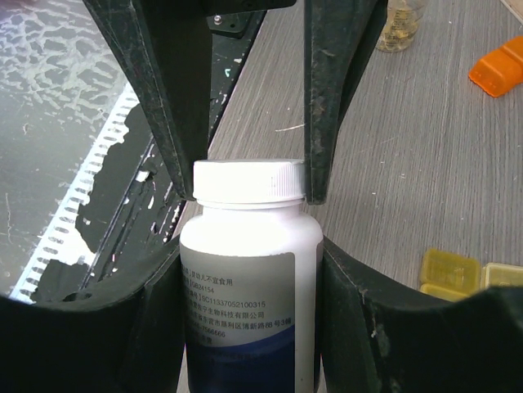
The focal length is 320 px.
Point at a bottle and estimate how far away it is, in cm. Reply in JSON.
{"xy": [251, 251], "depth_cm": 9.1}
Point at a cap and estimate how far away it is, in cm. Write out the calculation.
Position in the image: (222, 180)
Edges: (193, 182), (304, 180)
Size in the image = √((304 − 193)² + (182 − 180)²) = 111 px
Actual size ≈ 3.5 cm
Distance from the camera = focal length × actual size ÷ size in the image = 320 × 3.5 ÷ 111 = 10.1 cm
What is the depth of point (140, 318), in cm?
7.9
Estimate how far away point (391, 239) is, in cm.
28.3
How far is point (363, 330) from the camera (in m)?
0.071
